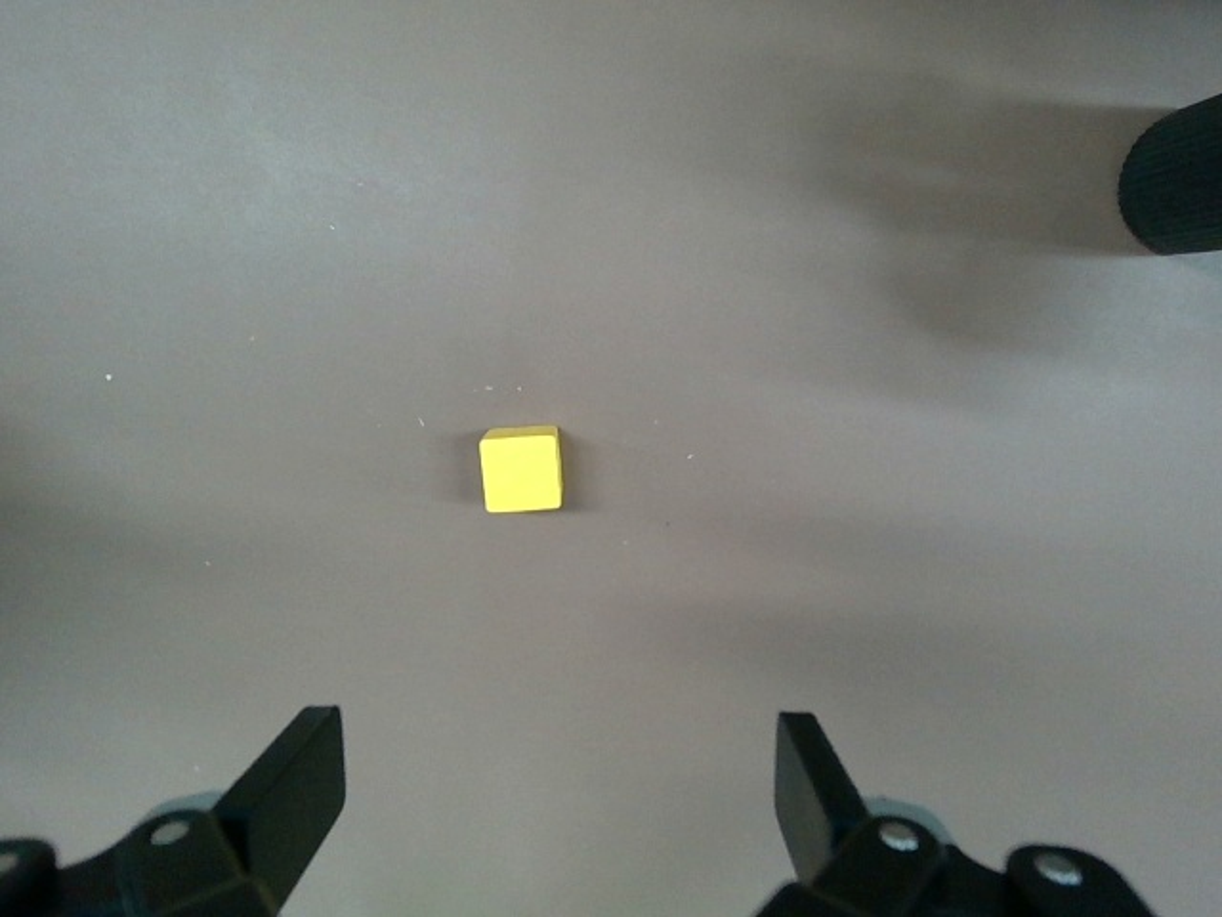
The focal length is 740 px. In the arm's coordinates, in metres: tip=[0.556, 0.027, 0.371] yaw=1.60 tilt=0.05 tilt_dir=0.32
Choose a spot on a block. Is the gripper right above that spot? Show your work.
Block: at (524, 469)
Where the gripper would land: (588, 460)
Error right in the picture ≈ -0.041 m
Error up in the picture ≈ 0.003 m
Picture right, in the arm's axes = (cos(yaw), sin(yaw)) = (cos(1.60), sin(1.60)) = (-0.029, 1.000)
Picture up, in the arm's axes = (-sin(yaw), cos(yaw)) = (-1.000, -0.029)
Move = error right × picture right + error up × picture up = -0.041 × (-0.029, 1.000) + 0.003 × (-1.000, -0.029) = (-0.002, -0.041) m
Goal = tip + move = (0.556, 0.027) + (-0.002, -0.041) = (0.554, -0.014) m
Length of the move = √((-0.002)² + (-0.041)²) = 0.041 m
Lined up (within 0.02 m)? 0.041 ≥ 0.02, so no
